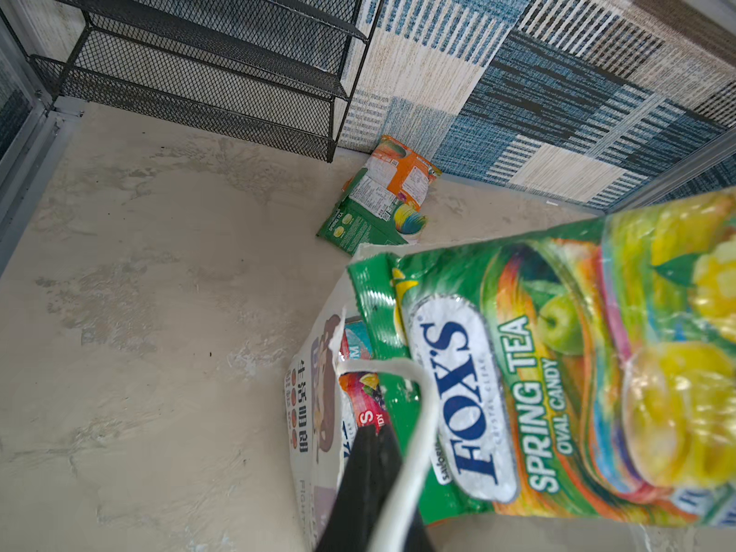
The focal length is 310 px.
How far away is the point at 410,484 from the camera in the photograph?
0.233 feet

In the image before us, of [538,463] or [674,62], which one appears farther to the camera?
[674,62]

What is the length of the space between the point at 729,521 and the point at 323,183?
0.519 metres

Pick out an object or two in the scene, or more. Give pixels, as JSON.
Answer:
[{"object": "cord handle", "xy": [421, 420]}]

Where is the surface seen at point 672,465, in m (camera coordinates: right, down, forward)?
(0.095, 0.055, 0.096)

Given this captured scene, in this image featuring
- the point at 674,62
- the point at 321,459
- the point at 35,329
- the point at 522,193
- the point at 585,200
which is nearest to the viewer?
the point at 321,459

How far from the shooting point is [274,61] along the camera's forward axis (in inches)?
16.65

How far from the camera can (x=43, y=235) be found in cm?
36.4

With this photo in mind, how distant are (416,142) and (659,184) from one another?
61.5cm

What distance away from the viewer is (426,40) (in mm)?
450

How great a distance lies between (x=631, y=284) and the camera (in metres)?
0.101

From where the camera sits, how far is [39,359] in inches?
12.57

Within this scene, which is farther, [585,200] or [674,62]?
[585,200]

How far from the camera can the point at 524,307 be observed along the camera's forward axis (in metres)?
0.116

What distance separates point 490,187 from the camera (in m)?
0.670

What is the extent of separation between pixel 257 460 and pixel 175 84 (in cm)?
48.2

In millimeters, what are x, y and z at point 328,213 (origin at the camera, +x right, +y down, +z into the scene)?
(-65, -97, 505)

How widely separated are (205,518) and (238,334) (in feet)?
0.564
